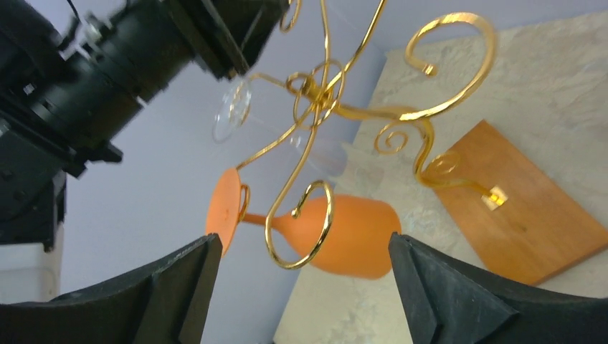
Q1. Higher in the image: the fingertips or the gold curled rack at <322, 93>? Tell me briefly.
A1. In the image, the gold curled rack at <322, 93> appears higher than the fingertips.

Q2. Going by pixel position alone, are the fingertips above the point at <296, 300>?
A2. Yes.

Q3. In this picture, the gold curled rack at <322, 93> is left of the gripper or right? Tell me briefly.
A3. My answer: right.

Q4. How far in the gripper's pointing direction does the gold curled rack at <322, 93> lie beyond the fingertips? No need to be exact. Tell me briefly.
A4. Around 0.13 m to go.

